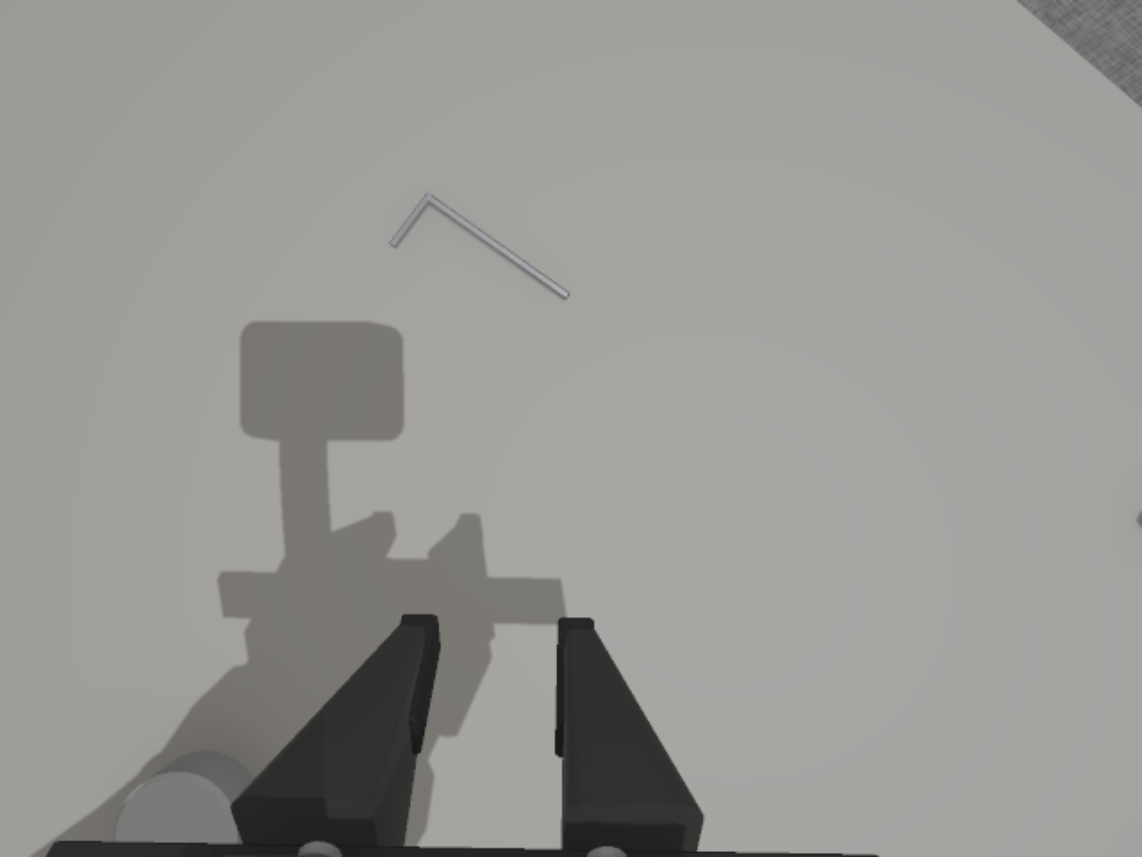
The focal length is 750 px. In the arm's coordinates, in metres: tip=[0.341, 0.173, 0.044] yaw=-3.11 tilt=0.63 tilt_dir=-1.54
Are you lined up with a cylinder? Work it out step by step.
Cylinder: pixel (186, 802)
Spot straight below the gripper: (525, 562)
Gap right in the picture: about -0.099 m
Gap up in the picture: about -0.071 m
Picture right, in the arm's axes = (cos(yaw), sin(yaw)) = (cos(-3.11), sin(-3.11)) = (-1.000, -0.032)
Picture up, in the arm's axes = (-sin(yaw), cos(yaw)) = (0.032, -1.000)
Move = gap right * picture right + gap up * picture up = -0.099 * (-1.000, -0.032) + (-0.071) * (0.032, -1.000) = (0.097, 0.074) m
New position = tip + move = (0.341, 0.173) + (0.097, 0.074) = (0.438, 0.247) m
Length of the move = sqrt(0.097^2 + 0.074^2) = 0.122 m
Lined up (within 0.02 m)? 0.122 >= 0.02, so no
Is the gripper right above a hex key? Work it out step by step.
Hex key: pixel (477, 234)
Spot straight below the gripper: (525, 562)
Gap right in the picture: about -0.019 m
Gap up in the picture: about 0.112 m
Picture right, in the arm's axes = (cos(yaw), sin(yaw)) = (cos(-3.11), sin(-3.11)) = (-1.000, -0.032)
Picture up, in the arm's axes = (-sin(yaw), cos(yaw)) = (0.032, -1.000)
Move = gap right * picture right + gap up * picture up = -0.019 * (-1.000, -0.032) + 0.112 * (0.032, -1.000) = (0.023, -0.111) m
New position = tip + move = (0.341, 0.173) + (0.023, -0.111) = (0.364, 0.062) m
Length of the move = sqrt(0.023^2 + (-0.111)^2) = 0.113 m
Lined up (within 0.02 m)? 0.113 >= 0.02, so no
